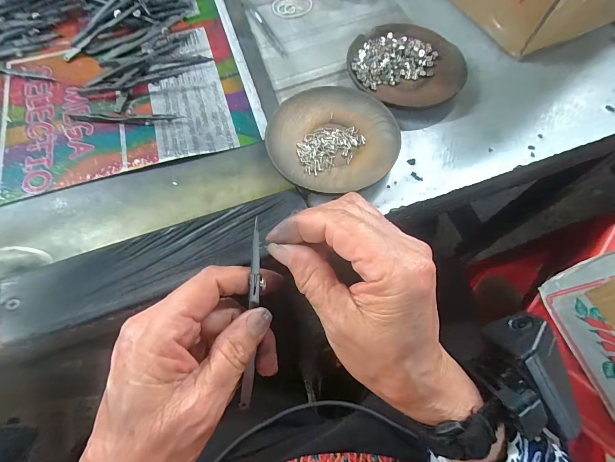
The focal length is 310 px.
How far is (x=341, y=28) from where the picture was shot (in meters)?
0.352

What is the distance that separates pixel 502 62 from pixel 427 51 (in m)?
0.086

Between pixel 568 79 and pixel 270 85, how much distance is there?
1.029ft

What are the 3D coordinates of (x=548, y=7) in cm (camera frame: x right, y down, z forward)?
(22.5, -20.7, 28.6)

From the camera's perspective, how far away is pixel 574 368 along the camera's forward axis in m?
0.346

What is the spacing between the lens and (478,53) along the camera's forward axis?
337 millimetres

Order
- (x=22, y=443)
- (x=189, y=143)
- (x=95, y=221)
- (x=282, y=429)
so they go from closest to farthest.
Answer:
(x=22, y=443) → (x=95, y=221) → (x=189, y=143) → (x=282, y=429)

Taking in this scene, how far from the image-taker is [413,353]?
144 mm

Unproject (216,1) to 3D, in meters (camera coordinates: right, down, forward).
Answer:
(-0.108, -0.272, 0.363)

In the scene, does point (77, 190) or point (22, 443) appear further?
point (77, 190)

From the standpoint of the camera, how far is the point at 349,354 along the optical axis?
0.152 metres

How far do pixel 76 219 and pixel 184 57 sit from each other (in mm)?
194

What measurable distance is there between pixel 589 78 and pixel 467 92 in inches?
5.56

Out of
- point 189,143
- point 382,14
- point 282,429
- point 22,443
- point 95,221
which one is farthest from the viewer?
point 382,14

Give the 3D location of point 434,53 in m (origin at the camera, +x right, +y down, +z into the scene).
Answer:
(0.131, -0.184, 0.317)

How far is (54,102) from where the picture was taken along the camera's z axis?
0.985 ft

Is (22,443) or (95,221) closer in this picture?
(22,443)

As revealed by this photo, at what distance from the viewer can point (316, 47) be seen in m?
0.341

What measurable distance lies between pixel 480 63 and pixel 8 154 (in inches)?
18.47

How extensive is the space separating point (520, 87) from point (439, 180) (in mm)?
156

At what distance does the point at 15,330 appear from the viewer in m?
0.208

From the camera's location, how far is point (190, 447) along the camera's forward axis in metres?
0.137

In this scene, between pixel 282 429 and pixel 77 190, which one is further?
pixel 282 429
